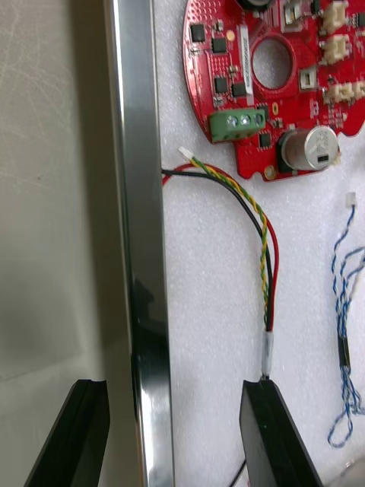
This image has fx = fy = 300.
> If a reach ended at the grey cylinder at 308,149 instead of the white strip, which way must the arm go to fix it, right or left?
Left.
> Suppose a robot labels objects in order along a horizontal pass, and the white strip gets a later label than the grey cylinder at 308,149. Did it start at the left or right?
Right.
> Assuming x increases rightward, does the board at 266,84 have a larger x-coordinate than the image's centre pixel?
Yes.
